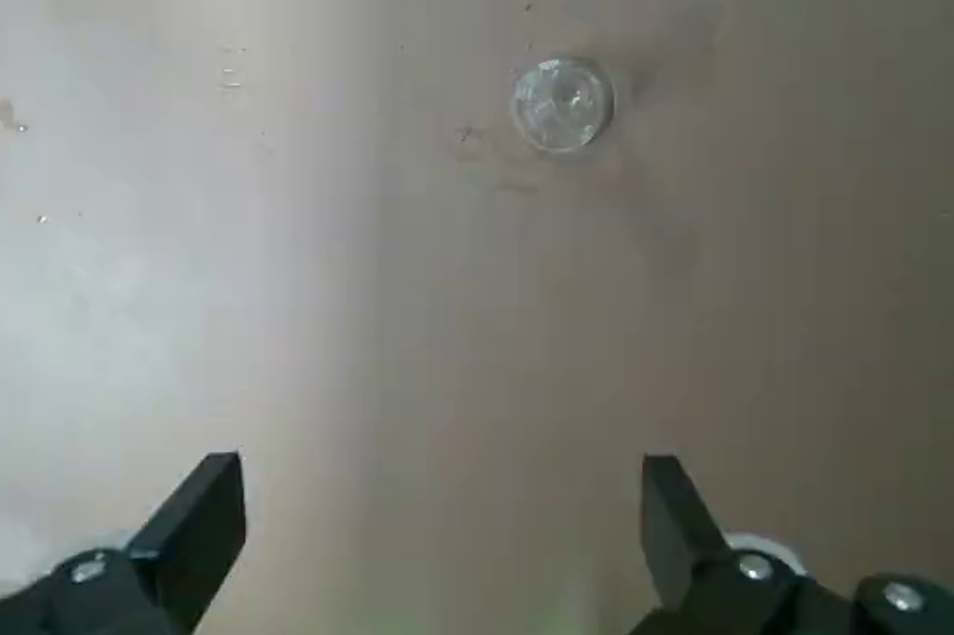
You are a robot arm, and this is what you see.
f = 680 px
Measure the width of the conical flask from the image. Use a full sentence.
From the image, the width of the conical flask is estimated at 96 mm.
